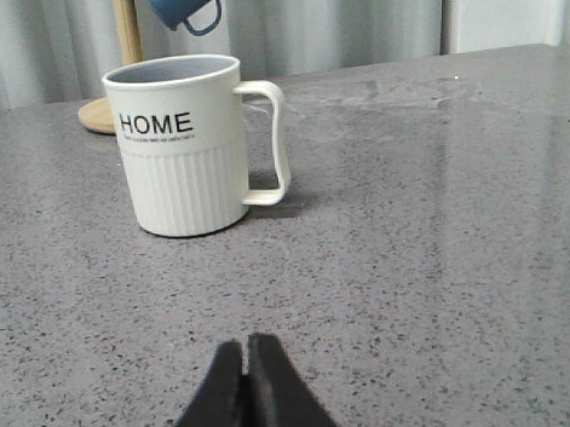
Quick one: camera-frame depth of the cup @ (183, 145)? 33.6 cm
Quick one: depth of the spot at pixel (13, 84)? 73.1 cm
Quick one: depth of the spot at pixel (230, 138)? 35.2 cm
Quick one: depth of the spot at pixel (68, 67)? 75.1 cm
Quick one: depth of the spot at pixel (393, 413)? 22.1 cm
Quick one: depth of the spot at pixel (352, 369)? 24.4 cm
